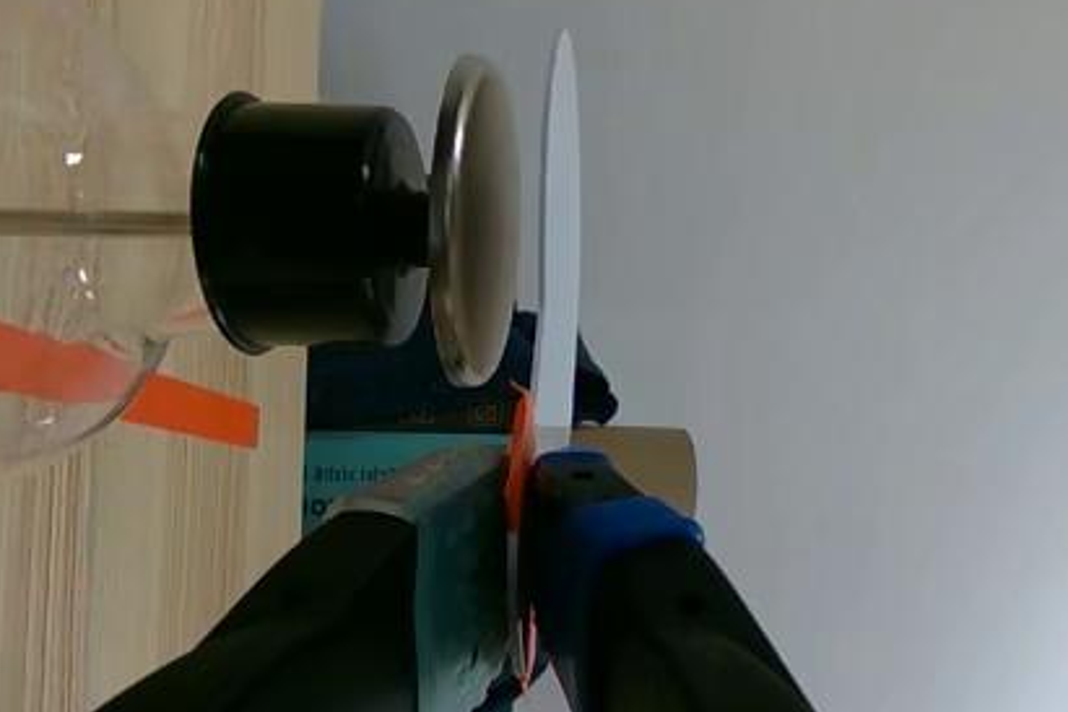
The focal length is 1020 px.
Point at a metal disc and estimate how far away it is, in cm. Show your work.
Location: (474, 172)
Edge pixels: (474, 58), (474, 385)
Size in pixels = 385 - 58 = 327 px
Physical size ≈ 4.5 cm
Depth = focal length × physical size / size in pixels = 1020 × 4.5 / 327 = 14.0 cm
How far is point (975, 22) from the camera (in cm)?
89.4
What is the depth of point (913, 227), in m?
1.005
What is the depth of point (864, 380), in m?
1.111
